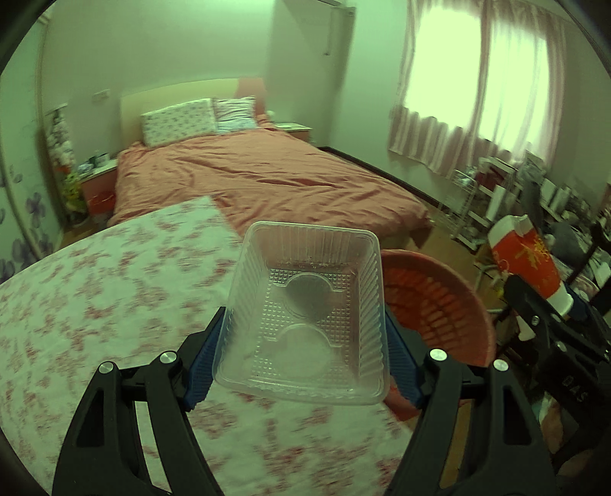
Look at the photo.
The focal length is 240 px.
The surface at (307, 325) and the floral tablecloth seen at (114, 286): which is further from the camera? the floral tablecloth seen at (114, 286)
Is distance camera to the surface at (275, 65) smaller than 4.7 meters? yes
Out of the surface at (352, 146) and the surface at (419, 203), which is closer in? the surface at (419, 203)
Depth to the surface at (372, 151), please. 2.69 meters
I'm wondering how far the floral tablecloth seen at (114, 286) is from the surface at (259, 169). 1.15 meters
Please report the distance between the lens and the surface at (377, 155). 2.65 meters
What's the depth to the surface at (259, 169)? 1.29 meters
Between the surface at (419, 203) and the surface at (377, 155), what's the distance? 1.75 meters
